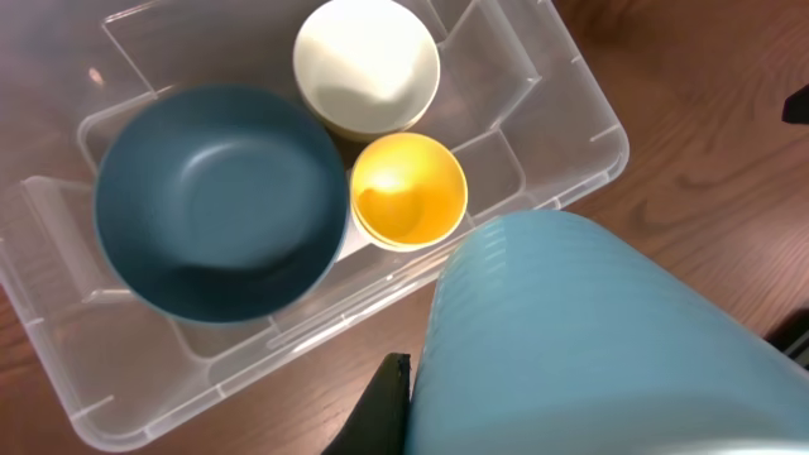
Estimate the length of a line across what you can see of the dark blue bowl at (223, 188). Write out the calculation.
Physical span: about 16.8 cm
Edge pixels: (221, 86), (221, 321)
Span in pixels = 321 - 86 = 235 px
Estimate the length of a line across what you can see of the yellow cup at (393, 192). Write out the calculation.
Physical span: about 8.0 cm
Edge pixels: (350, 192), (467, 192)
Span in pixels = 467 - 350 = 117 px
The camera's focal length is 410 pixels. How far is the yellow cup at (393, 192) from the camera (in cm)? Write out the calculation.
Distance from the camera = focal length * physical span / span in pixels = 410 * 8.0 / 117 = 28.0 cm
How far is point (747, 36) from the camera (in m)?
0.49
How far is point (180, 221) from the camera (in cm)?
32.9
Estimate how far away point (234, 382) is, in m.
0.24
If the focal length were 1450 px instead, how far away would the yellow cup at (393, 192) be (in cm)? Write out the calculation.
Distance from the camera = focal length * physical span / span in pixels = 1450 * 8.0 / 117 = 99.1 cm
